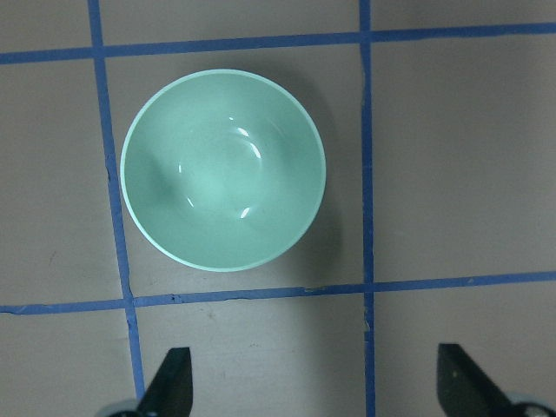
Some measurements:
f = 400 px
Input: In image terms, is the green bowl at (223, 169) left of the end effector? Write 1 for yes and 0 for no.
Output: 1
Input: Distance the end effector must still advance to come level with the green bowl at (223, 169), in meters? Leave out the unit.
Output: 0.220
